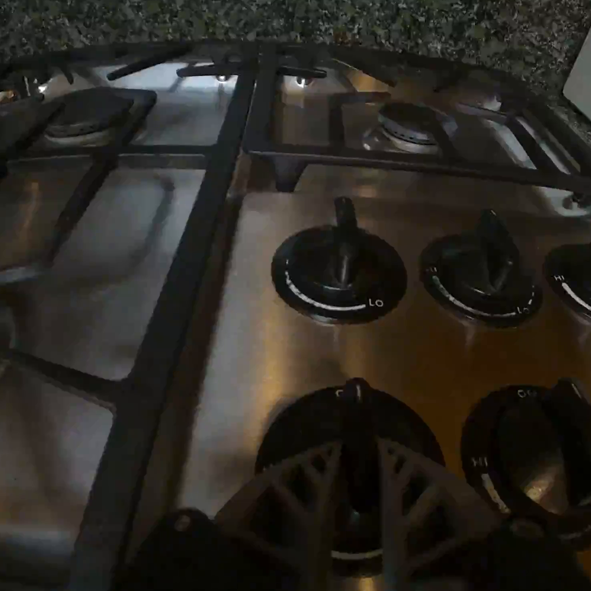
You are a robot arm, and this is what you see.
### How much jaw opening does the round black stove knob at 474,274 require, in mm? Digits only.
42

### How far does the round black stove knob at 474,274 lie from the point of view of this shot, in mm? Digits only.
193

